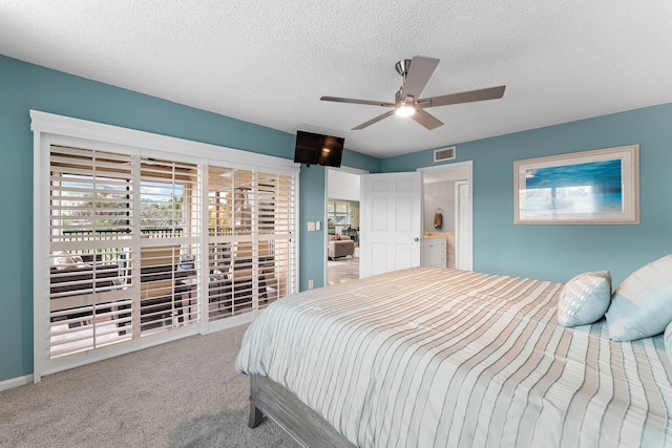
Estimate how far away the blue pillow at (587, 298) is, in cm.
131.0
